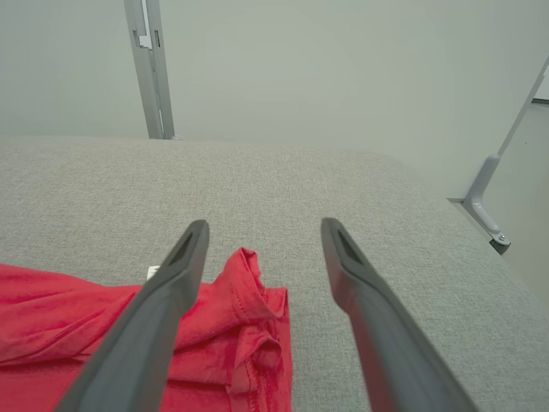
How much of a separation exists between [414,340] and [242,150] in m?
0.414

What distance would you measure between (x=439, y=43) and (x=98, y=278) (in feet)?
2.797

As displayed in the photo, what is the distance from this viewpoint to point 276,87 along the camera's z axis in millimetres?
734

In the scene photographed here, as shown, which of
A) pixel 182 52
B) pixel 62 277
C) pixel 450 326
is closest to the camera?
pixel 62 277

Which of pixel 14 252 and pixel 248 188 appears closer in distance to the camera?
pixel 14 252

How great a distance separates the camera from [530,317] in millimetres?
249

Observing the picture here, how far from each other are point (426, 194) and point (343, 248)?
0.361m

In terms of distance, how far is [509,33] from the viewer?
2.263ft

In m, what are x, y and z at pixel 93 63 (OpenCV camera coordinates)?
(-0.450, -0.356, 0.661)

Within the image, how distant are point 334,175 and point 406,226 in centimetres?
11.8

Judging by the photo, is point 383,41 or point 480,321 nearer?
point 480,321

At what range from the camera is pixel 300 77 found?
0.723 meters

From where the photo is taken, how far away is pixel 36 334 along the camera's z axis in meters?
0.154

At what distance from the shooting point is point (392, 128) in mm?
816

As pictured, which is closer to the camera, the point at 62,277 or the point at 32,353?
the point at 32,353

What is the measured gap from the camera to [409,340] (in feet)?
0.208

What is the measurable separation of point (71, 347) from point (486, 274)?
34.9cm

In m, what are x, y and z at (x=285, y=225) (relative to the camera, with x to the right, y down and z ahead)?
(0.011, 0.021, 0.296)

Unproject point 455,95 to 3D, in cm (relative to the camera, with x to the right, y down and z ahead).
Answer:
(47.8, -29.2, 77.0)

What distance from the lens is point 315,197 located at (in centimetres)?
34.8

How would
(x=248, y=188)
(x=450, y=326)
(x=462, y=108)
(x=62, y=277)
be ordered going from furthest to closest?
(x=462, y=108) → (x=248, y=188) → (x=450, y=326) → (x=62, y=277)

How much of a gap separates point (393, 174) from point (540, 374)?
28.7cm

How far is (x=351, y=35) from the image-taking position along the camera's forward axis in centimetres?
67.7
